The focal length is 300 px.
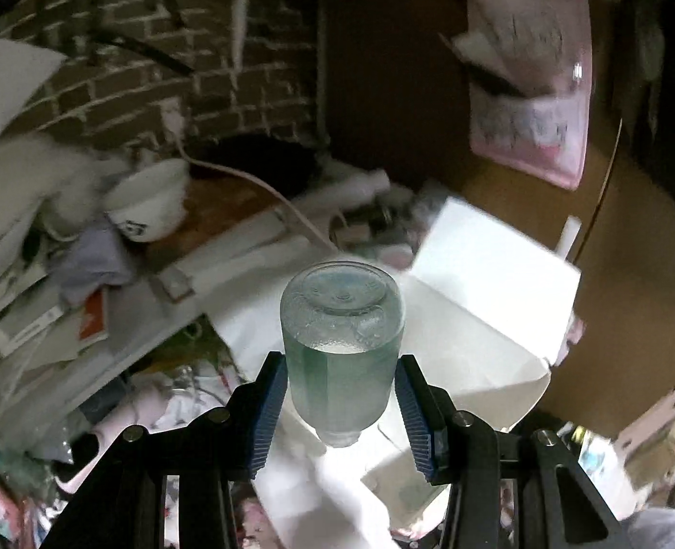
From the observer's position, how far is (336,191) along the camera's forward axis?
45.9 cm

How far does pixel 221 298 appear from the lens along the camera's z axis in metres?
0.276

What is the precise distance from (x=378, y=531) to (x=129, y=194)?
34.7 centimetres

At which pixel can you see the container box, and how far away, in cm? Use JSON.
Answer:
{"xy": [477, 323], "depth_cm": 21.1}

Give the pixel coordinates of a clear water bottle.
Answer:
(343, 342)

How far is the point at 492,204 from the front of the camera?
436 mm

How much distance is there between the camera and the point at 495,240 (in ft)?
0.679

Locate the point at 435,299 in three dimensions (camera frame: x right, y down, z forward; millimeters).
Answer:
(80, 20, 233)

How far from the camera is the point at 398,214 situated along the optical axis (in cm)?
48.2

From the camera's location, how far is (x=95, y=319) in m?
0.237

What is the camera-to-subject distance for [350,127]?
606 mm

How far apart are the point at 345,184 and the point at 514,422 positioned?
0.408 meters

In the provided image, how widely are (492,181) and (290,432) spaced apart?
453 mm

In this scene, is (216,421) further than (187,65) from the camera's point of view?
No

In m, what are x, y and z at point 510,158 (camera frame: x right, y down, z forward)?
(0.258, -0.176, 0.366)

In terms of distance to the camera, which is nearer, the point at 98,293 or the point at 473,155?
the point at 98,293

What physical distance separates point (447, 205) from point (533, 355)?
0.139 meters

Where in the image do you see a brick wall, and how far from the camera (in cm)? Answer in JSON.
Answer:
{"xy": [159, 77], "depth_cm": 38.2}

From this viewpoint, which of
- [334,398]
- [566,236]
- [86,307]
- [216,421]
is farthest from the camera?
[86,307]

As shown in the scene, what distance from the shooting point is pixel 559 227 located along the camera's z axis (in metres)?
0.357
